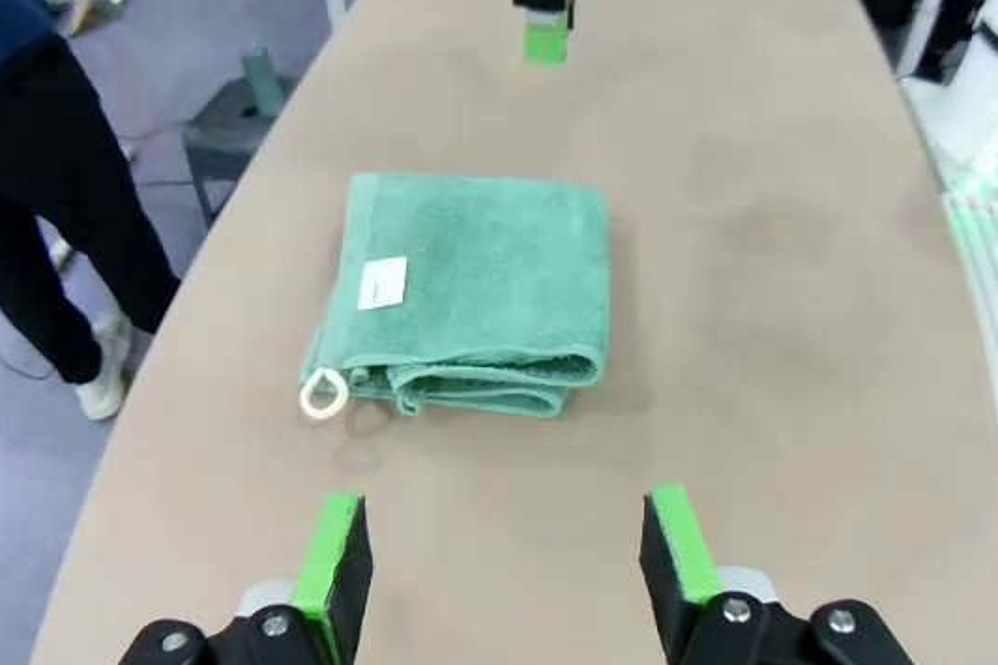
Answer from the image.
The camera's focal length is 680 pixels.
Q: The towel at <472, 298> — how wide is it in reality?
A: around 17.6 cm
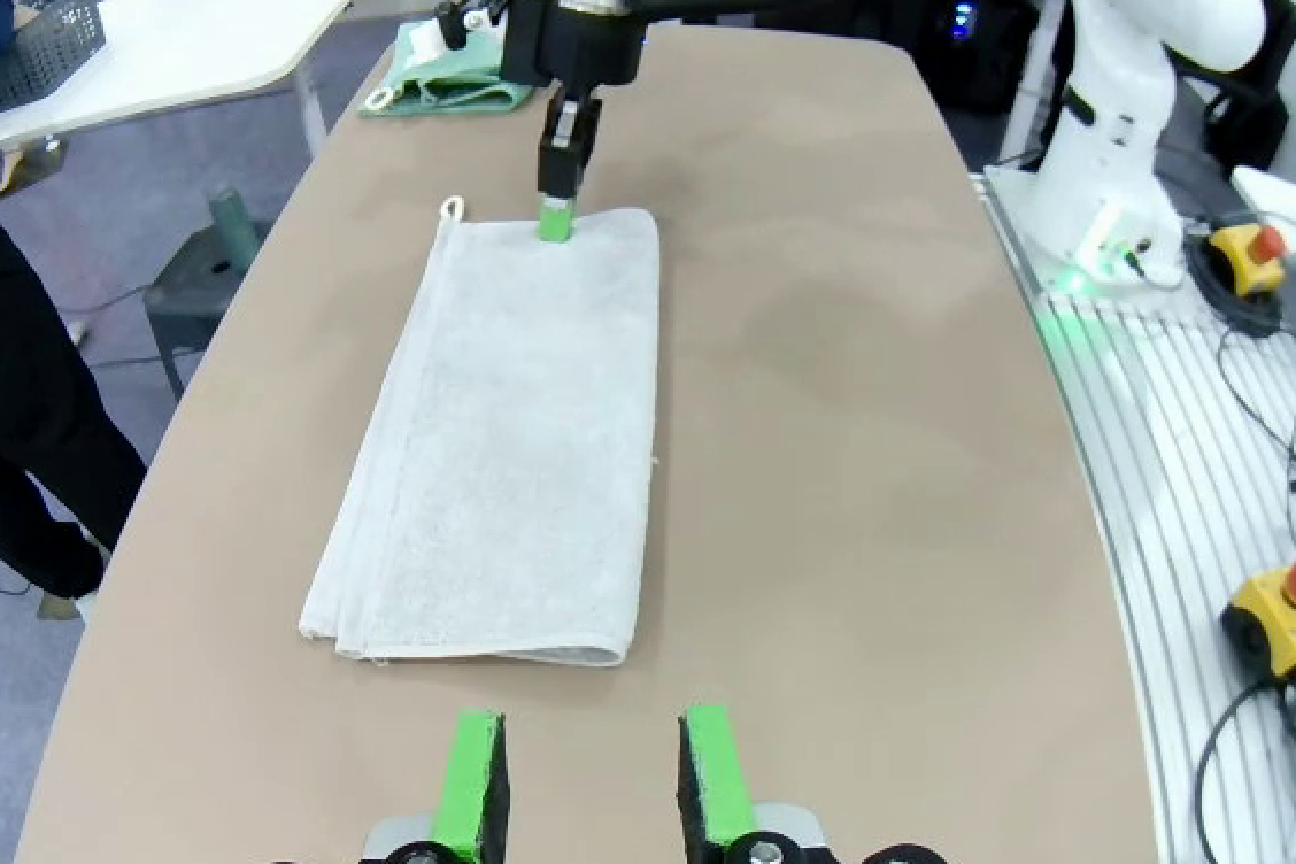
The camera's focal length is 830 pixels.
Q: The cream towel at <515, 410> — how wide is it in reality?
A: around 17.5 cm
